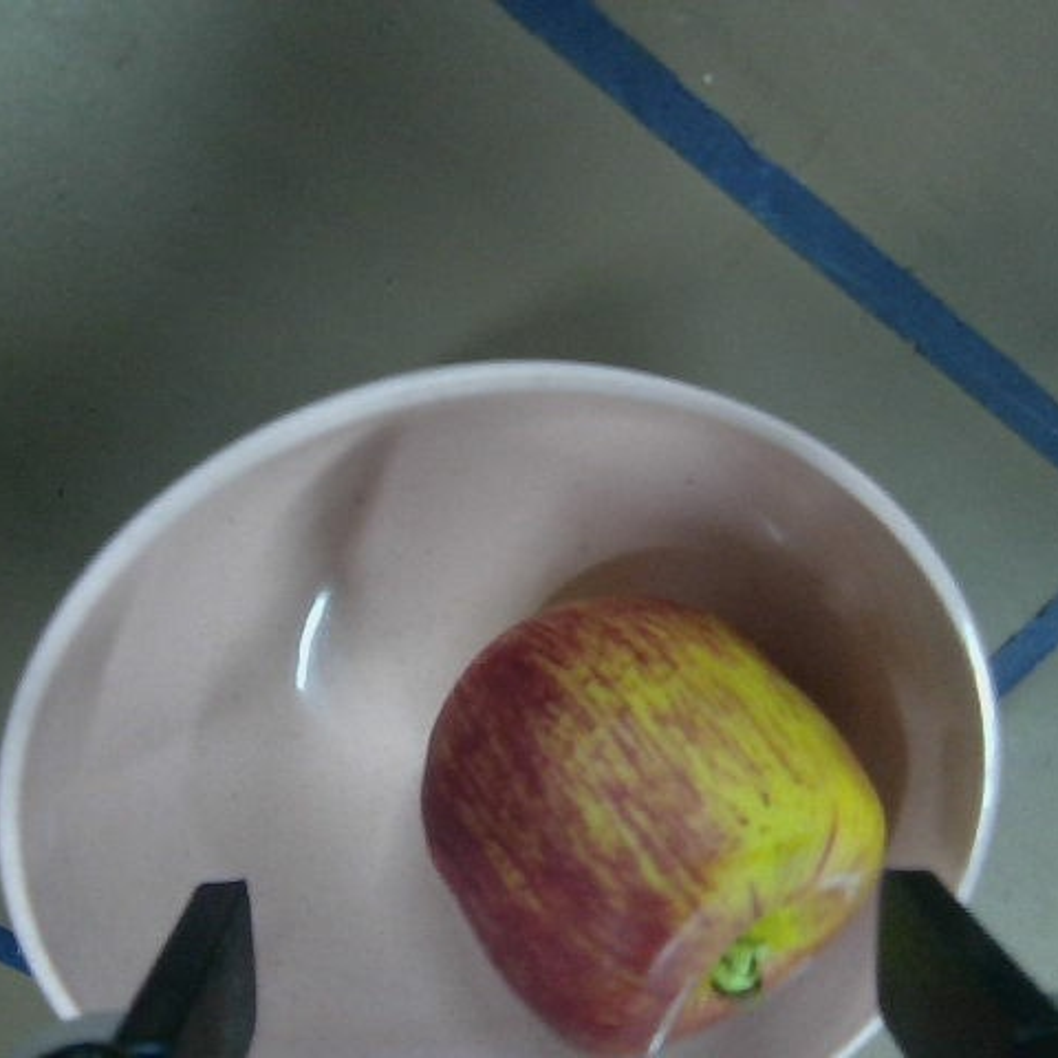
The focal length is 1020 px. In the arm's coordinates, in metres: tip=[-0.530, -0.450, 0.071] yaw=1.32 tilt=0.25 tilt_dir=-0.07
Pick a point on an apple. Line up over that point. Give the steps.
Apple: pixel (649, 816)
Going straight down, the gripper lands at: (556, 898)
Offset right in the image ~ 0.013 m
Offset up in the image ~ 0.016 m
Image right, in the arm's axes = (cos(yaw), sin(yaw)) = (cos(1.32), sin(1.32)) = (0.248, 0.969)
Image up, in the arm's axes = (-sin(yaw), cos(yaw)) = (-0.969, 0.248)
Move = offset right * image right + offset up * image up = 0.013 * (0.248, 0.969) + 0.016 * (-0.969, 0.248) = (-0.012, 0.017) m
New position = tip + move = (-0.530, -0.450) + (-0.012, 0.017) = (-0.542, -0.433) m
Distance to move = sqrt((-0.012)**2 + 0.017**2) = 0.021 m
Lined up before the move (within 0.02 m)? 0.021 >= 0.02, so no
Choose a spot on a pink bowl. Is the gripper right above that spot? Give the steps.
Pink bowl: pixel (206, 728)
Going straight down, the gripper lands at: (556, 898)
Offset right in the image ~ -0.063 m
Offset up in the image ~ 0.005 m
Image right, in the arm's axes = (cos(yaw), sin(yaw)) = (cos(1.32), sin(1.32)) = (0.248, 0.969)
Image up, in the arm's axes = (-sin(yaw), cos(yaw)) = (-0.969, 0.248)
Move = offset right * image right + offset up * image up = -0.063 * (0.248, 0.969) + 0.005 * (-0.969, 0.248) = (-0.020, -0.060) m
New position = tip + move = (-0.530, -0.450) + (-0.020, -0.060) = (-0.550, -0.510) m
Distance to move = sqrt((-0.020)**2 + (-0.060)**2) = 0.063 m
Lined up (within 0.02 m)? 0.063 >= 0.02, so no
